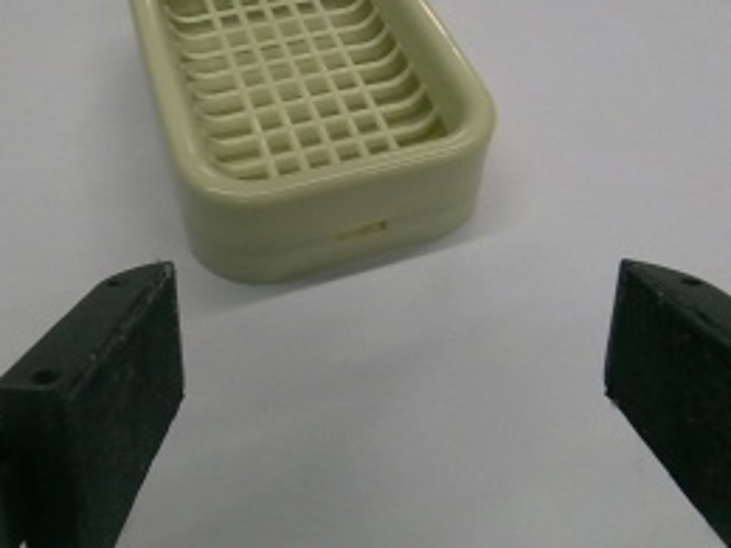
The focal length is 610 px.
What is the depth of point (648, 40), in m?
0.23
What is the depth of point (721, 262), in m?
0.17
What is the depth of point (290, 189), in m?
0.14
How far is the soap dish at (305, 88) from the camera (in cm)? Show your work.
Real size ≈ 8.3 cm
Edges: (165, 123), (456, 49)
Size in the image = sqrt((456 - 165)^2 + (123 - 49)^2) = 300 px
Depth = focal length * real size / size in the image = 610 * 8.3 / 300 = 16.9 cm
